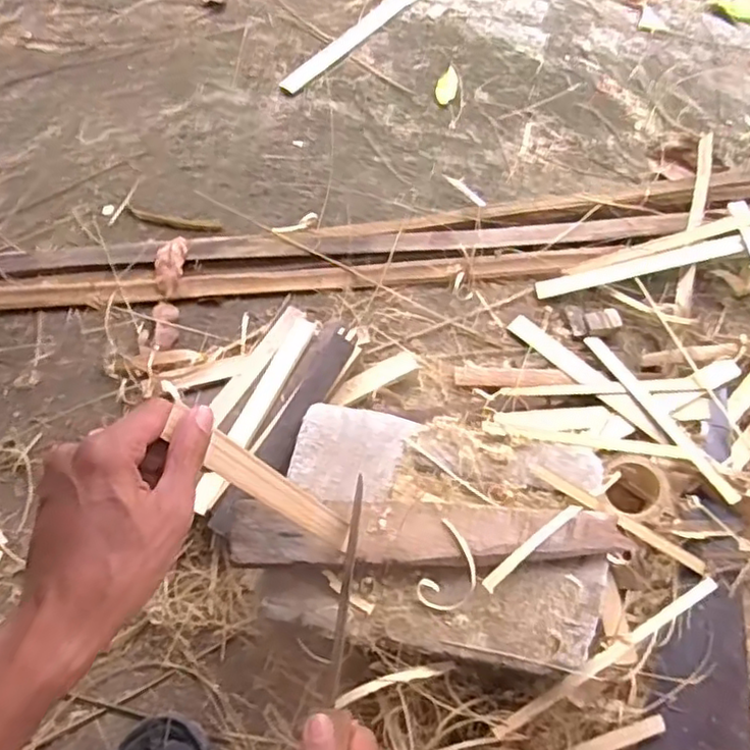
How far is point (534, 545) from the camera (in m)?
0.55
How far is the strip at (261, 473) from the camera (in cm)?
45.4
